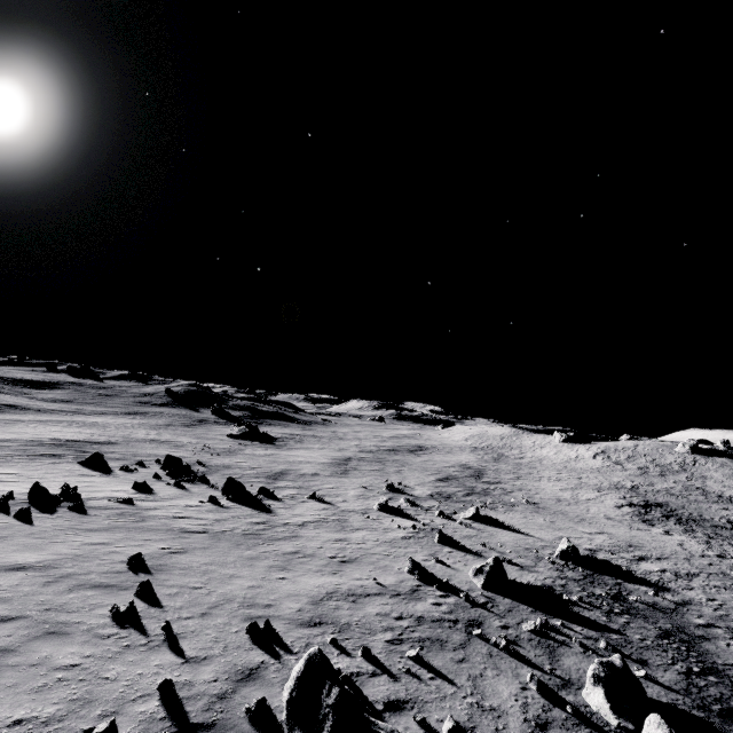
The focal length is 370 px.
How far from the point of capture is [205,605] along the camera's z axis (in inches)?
390

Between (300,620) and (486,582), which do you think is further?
(486,582)

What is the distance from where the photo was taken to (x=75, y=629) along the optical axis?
7746mm

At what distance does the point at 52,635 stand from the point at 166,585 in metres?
3.37

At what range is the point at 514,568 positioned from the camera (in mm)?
18156

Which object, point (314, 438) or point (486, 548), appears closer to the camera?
point (486, 548)

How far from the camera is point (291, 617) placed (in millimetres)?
10172

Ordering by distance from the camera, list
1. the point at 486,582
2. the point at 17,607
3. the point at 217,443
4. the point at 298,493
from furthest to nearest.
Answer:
1. the point at 217,443
2. the point at 298,493
3. the point at 486,582
4. the point at 17,607

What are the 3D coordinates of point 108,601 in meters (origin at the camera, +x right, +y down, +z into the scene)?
(-6.41, 5.84, 9.10)

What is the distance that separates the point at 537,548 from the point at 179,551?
64.3ft

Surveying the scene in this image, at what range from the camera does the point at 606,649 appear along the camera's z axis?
11852mm

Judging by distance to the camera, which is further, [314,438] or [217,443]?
[314,438]

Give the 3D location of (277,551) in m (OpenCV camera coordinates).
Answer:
(-3.71, 7.74, 15.34)

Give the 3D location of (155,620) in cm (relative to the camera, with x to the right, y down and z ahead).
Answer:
(-502, 602, 870)

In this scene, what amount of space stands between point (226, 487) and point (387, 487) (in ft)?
49.4

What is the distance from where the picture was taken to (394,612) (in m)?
11.8

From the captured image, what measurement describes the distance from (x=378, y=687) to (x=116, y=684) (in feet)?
16.7

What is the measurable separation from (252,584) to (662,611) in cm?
1710

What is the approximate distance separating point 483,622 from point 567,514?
2492cm

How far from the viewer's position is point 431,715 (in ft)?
24.5

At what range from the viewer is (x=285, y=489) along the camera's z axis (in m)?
29.9

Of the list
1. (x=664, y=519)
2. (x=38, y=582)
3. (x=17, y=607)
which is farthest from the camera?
(x=664, y=519)

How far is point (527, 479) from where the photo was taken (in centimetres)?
4903
